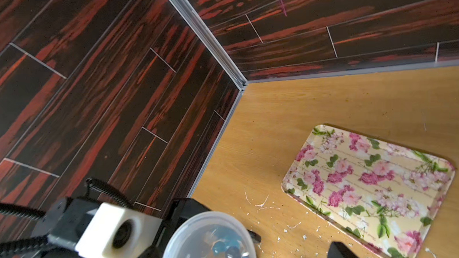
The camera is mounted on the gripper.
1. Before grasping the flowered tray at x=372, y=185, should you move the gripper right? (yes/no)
Yes
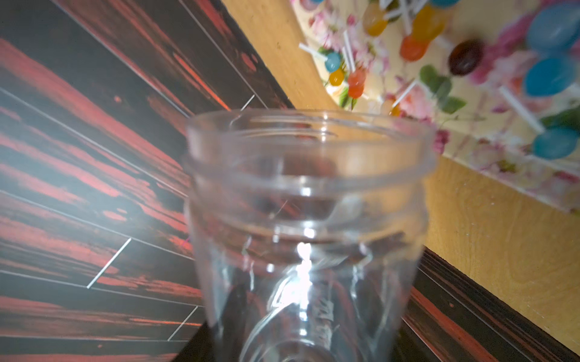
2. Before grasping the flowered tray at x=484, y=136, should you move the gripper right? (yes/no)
Yes
